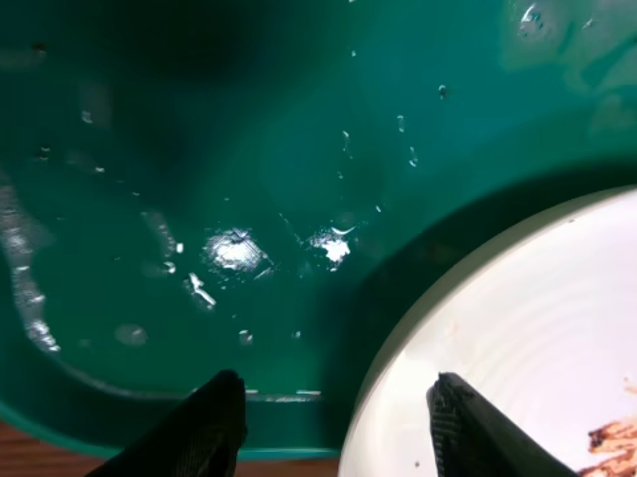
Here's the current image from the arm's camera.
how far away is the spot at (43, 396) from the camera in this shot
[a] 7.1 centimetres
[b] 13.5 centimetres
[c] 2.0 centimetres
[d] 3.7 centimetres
[b] 13.5 centimetres
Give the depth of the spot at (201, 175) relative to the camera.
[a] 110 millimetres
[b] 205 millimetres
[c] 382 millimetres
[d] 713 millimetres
[a] 110 millimetres
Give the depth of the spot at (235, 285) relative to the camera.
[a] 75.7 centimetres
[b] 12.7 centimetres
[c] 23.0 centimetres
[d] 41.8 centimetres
[b] 12.7 centimetres
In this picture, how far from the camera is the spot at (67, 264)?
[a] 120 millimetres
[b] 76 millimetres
[a] 120 millimetres
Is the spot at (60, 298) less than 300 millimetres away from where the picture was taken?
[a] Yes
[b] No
[a] Yes
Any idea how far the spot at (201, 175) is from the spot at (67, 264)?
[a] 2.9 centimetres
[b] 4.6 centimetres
[b] 4.6 centimetres
